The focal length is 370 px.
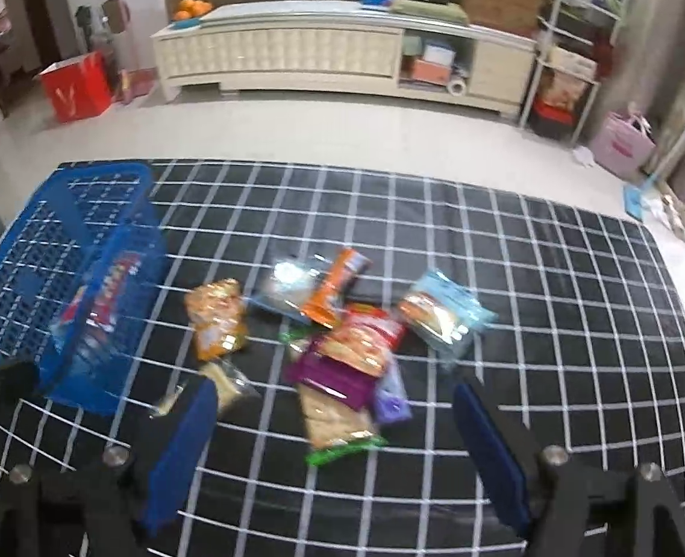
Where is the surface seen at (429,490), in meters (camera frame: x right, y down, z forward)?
(0.078, 0.187, 0.282)

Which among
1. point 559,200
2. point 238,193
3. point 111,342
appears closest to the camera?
point 111,342

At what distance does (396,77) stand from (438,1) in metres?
0.443

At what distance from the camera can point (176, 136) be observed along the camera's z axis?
1.384 m

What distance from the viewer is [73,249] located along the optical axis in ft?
1.303

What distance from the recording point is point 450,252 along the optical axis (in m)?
0.445

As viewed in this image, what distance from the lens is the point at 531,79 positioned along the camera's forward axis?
1.335 m

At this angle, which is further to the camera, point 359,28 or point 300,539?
point 359,28

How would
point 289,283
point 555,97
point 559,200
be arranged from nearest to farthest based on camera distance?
1. point 289,283
2. point 559,200
3. point 555,97

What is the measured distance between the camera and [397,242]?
1.486 ft

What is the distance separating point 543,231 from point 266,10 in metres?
1.497

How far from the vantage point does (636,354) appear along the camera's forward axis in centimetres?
35.7

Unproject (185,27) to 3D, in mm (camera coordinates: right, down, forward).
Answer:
(-720, -1169, 1307)

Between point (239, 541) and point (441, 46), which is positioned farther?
point (441, 46)

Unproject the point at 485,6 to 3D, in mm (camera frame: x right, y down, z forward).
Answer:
(611, -1152, 1163)

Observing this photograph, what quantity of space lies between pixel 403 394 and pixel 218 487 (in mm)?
188

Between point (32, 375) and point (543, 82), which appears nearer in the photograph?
point (32, 375)

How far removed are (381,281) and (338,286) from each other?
0.063m

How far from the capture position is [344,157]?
1.288 m

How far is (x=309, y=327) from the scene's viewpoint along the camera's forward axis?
0.374 meters

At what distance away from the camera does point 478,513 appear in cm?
26.7

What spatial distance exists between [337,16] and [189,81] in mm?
790

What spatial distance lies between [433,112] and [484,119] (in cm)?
25.1
